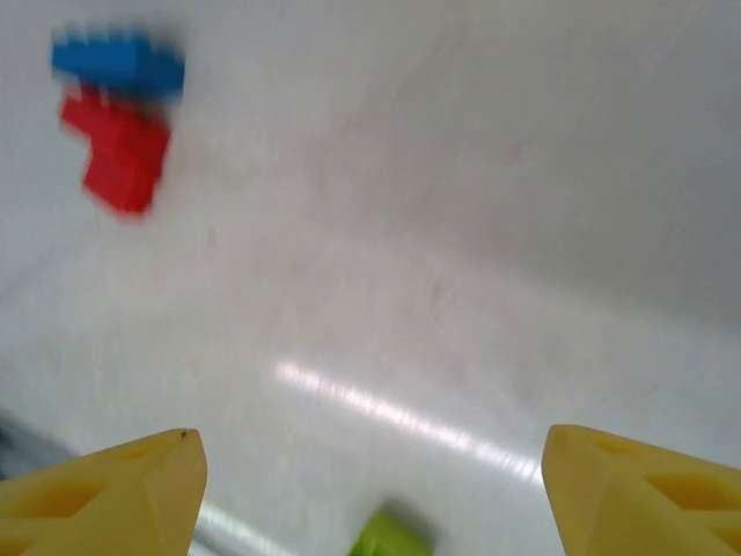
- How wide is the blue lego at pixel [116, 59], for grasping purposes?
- 2.9 centimetres.
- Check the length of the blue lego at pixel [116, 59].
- 7.1 centimetres.
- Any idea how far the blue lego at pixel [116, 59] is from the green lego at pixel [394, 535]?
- 26.3 centimetres.
